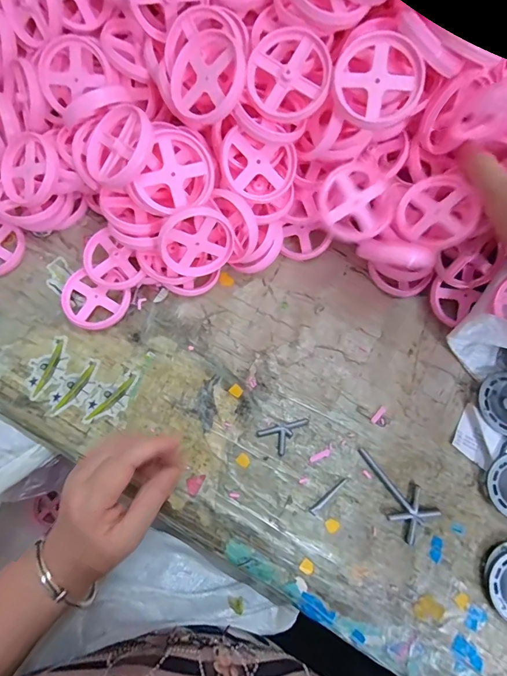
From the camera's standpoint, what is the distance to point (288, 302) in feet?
1.242

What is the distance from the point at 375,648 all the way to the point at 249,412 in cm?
21.4

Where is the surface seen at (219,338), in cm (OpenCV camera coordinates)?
(-3.4, 0.0, 36.7)

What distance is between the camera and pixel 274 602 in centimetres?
35.5

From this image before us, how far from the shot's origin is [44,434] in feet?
1.111

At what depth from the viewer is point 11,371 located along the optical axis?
1.160 feet

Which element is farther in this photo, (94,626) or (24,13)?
(24,13)

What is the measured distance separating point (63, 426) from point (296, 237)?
0.290 metres

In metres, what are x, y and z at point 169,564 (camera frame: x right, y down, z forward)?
(-0.079, 0.215, 0.356)

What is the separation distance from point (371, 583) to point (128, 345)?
301 millimetres

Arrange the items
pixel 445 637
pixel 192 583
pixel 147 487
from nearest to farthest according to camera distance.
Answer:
pixel 147 487, pixel 445 637, pixel 192 583

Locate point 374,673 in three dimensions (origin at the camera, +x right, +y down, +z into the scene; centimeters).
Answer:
(12.0, 33.4, 37.4)

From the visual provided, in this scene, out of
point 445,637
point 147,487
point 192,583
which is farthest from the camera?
point 192,583

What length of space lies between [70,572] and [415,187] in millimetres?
412

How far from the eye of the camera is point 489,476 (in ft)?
1.098

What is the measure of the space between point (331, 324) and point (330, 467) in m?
0.135

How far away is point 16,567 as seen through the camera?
0.913 feet

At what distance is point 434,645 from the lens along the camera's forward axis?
303mm

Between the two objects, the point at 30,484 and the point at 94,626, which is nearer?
the point at 94,626

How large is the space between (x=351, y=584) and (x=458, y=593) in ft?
0.293

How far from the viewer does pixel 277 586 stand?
0.314 meters

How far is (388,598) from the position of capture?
1.025 ft

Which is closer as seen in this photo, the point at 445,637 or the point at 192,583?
the point at 445,637
